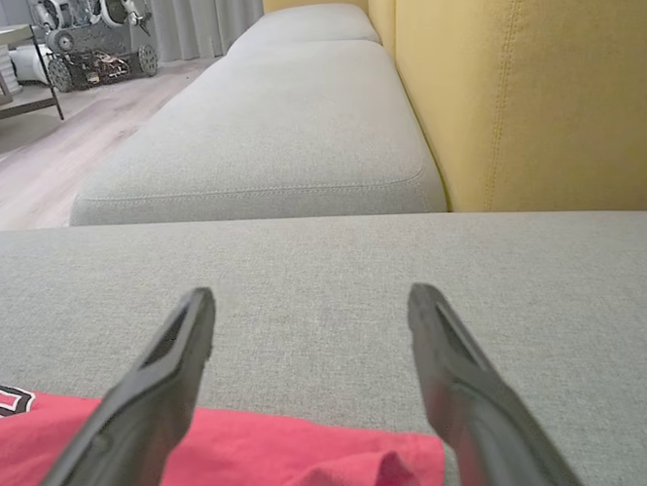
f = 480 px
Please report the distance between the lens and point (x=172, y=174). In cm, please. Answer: 70 centimeters
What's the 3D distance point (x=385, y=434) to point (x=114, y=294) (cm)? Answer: 25 centimeters
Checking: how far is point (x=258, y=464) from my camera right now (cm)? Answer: 22 centimeters
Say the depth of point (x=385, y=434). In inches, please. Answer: 9 inches
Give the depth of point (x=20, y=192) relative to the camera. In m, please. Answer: 1.64 meters
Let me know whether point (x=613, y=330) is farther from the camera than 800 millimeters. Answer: nope
